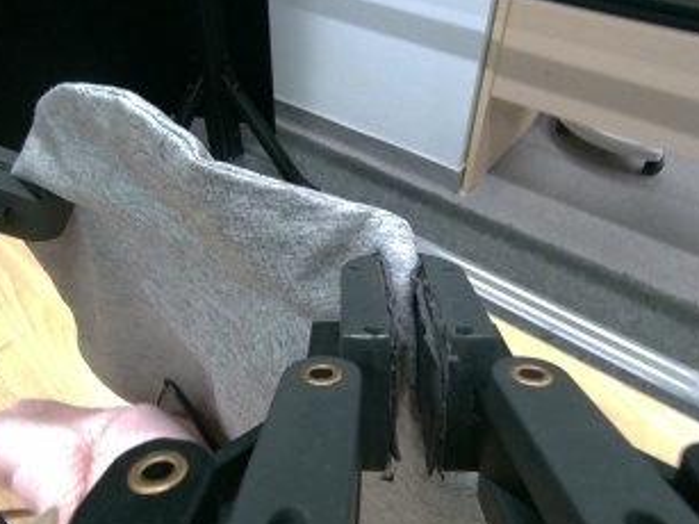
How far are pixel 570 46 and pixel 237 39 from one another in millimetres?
872

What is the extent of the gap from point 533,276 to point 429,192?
0.43 metres

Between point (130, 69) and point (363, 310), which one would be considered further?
point (130, 69)

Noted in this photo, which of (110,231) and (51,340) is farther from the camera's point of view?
(51,340)

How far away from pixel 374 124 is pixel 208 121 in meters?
0.52

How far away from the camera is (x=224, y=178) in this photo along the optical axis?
0.13 m

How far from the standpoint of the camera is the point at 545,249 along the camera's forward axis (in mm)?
1352

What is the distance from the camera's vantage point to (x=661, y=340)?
1135mm

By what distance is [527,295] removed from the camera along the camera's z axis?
1.23 m

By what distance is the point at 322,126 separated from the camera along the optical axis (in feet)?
5.69

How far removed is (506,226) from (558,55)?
46.7 cm

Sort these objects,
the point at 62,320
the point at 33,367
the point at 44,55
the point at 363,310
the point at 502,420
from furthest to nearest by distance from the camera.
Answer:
the point at 44,55, the point at 62,320, the point at 33,367, the point at 363,310, the point at 502,420

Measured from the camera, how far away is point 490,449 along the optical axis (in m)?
0.07

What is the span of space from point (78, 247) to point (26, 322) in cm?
29.4

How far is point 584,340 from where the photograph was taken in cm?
113.7

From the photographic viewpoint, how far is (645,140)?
1155mm

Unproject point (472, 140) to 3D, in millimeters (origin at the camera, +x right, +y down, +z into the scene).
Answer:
(354, -350, 1418)

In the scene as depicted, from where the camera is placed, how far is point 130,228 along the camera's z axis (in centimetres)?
17.3

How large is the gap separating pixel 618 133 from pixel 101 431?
4.300 ft

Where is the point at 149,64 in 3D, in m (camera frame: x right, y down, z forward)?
(-0.566, -0.558, 1.404)

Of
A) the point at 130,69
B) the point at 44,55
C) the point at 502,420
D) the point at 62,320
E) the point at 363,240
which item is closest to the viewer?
the point at 502,420

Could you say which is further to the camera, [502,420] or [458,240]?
[458,240]

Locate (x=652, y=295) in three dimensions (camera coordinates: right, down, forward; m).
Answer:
(0.765, 0.084, 1.231)
